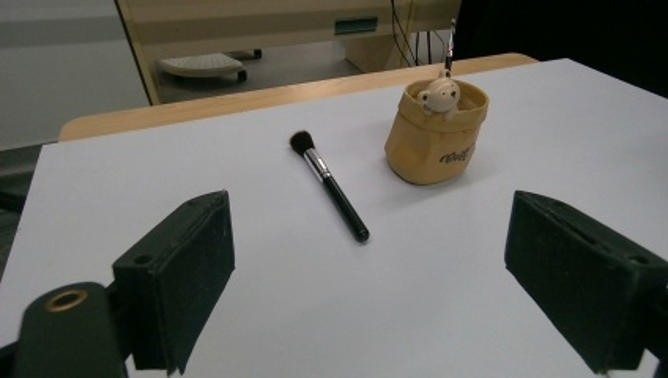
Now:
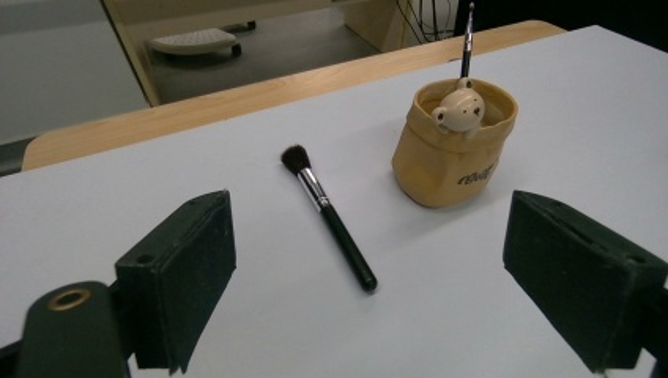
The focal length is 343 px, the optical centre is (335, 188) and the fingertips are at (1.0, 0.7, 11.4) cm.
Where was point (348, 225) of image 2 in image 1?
[346, 194]
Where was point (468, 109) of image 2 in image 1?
[447, 92]
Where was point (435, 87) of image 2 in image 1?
[423, 83]
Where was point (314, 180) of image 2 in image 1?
[317, 158]
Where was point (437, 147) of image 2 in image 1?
[422, 127]
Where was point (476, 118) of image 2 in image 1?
[453, 100]
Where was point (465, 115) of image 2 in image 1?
[444, 97]
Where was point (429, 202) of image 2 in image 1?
[415, 178]
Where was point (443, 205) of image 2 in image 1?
[427, 183]
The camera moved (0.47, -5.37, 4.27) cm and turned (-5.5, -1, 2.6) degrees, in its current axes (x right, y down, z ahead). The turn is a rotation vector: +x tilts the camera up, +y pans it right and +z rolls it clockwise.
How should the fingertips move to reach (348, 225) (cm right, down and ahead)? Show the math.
Match in image 1: (346, 194)
Lens distortion: small
Without the rotation = (346, 194) rotated by (5.5, 1, -2.6) degrees = (352, 160)
Shift in y = 160 − 225 = -65 px
Pixels from centre = 160 − 188 = -28 px
Depth = (focal length × move down − pixels from centre × move ahead) / shift = (343 × (-5.37) − (-28) × 4.27) / (-65) = (-1841.91 − (-119.56)) / (-65) = -1722.35 / (-65) = 26.5 cm
Right of the camera = (x − centre x) × depth / focal length = (348 − 335) × 26.5 / 343 = 1.0 cm
Down from the camera = (y − centre y) × depth / focal length = (225 − 188) × 26.5 / 343 = 2.9 cm
Offset = (right, down, depth) − fingertips = (1.0, 2.9, 26.5) − (1.0, 0.7, 11.4) = (0.0, 2.2, 15.1) cm
Would the fingertips close on that exact spot? no
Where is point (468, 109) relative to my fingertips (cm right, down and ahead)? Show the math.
Match in image 1: (447, 92)
Lens distortion: small
Without the rotation = (447, 92) rotated by (5.5, 1, -2.6) degrees = (452, 49)
Shift in y = 49 − 109 = -60 px
Pixels from centre = 49 − 188 = -139 px
Depth = (focal length × move down − pixels from centre × move ahead) / shift = (343 × (-5.37) − (-139) × 4.27) / (-60) = (-1841.91 − (-593.53)) / (-60) = -1248.38 / (-60) = 20.8 cm
Right of the camera = (x − centre x) × depth / focal length = (468 − 335) × 20.8 / 343 = 8.1 cm
Down from the camera = (y − centre y) × depth / focal length = (109 − 188) × 20.8 / 343 = -4.8 cm
Offset = (right, down, depth) − fingertips = (8.1, -4.8, 20.8) − (1.0, 0.7, 11.4) = (7.1, -5.5, 9.4) cm
Would the fingertips close on that exact spot? no
